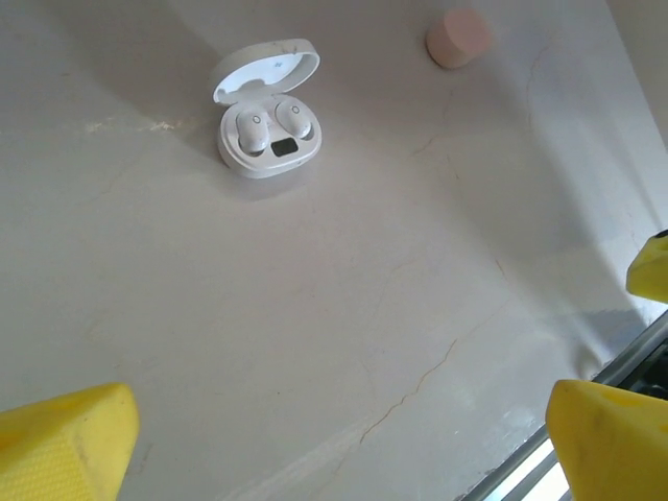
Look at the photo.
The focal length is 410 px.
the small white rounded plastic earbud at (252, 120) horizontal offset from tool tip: Left by 4 centimetres.
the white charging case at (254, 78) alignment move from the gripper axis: Left by 4 centimetres / up by 6 centimetres.
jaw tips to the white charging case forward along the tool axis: 15 centimetres.
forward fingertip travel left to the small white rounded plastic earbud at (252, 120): 15 centimetres.
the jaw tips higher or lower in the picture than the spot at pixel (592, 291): Lower.
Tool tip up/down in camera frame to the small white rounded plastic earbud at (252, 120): Up.
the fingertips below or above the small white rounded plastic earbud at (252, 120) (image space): Below.
